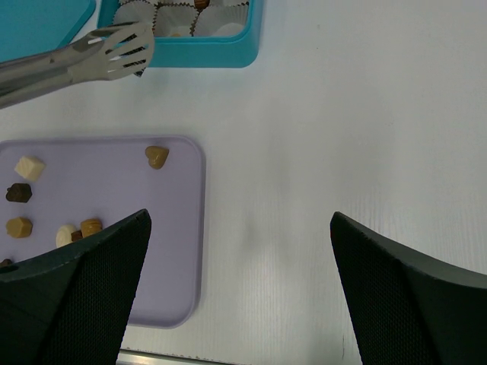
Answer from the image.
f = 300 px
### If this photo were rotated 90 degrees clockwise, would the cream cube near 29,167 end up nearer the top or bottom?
top

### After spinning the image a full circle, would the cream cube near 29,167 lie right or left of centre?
left

